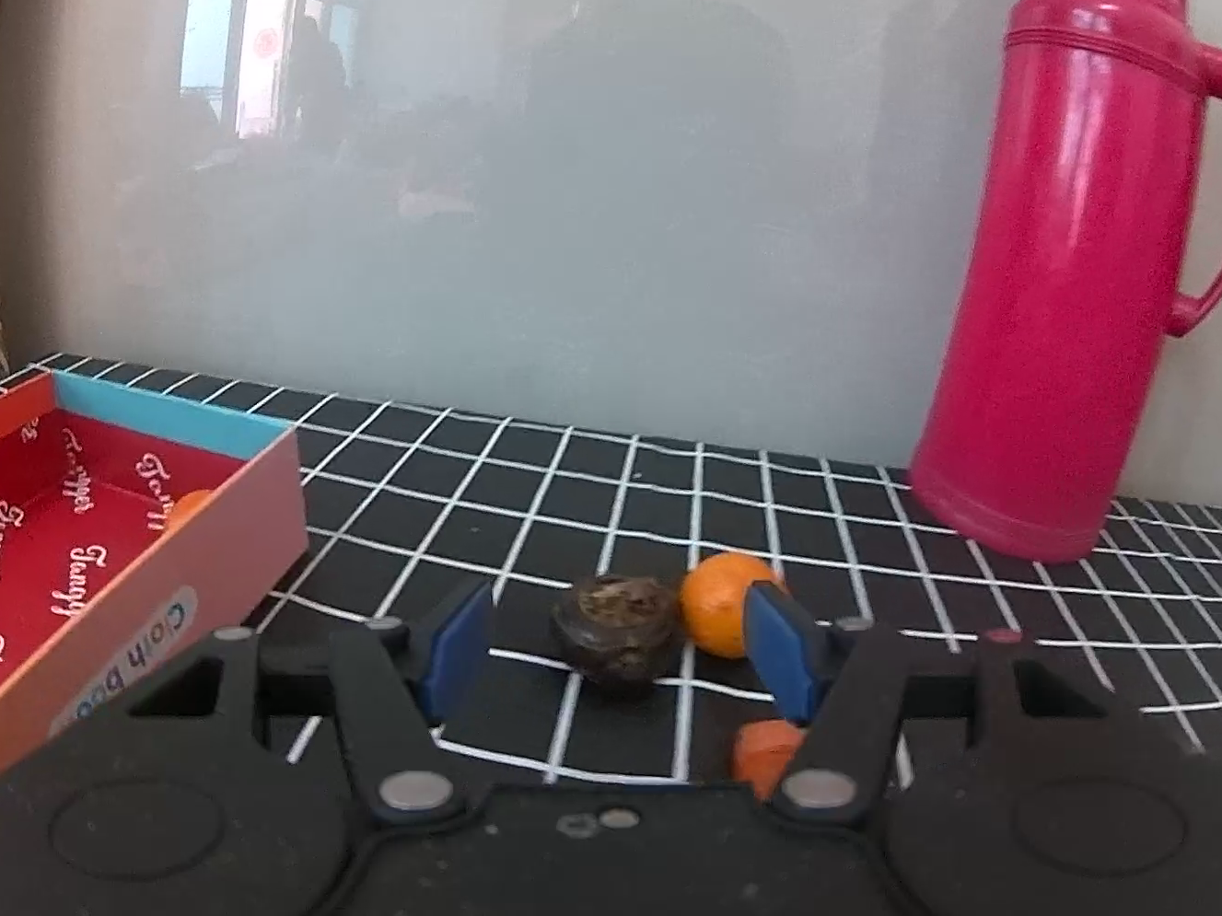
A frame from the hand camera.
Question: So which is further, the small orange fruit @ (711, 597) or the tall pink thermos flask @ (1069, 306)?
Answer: The tall pink thermos flask

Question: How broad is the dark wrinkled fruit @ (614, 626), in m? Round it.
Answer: 0.04 meters

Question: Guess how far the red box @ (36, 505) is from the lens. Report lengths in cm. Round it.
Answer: 24 centimeters

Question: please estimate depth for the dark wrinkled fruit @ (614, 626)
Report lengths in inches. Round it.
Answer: 9 inches

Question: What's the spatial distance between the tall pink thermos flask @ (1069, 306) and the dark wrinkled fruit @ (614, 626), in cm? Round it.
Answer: 27 centimeters

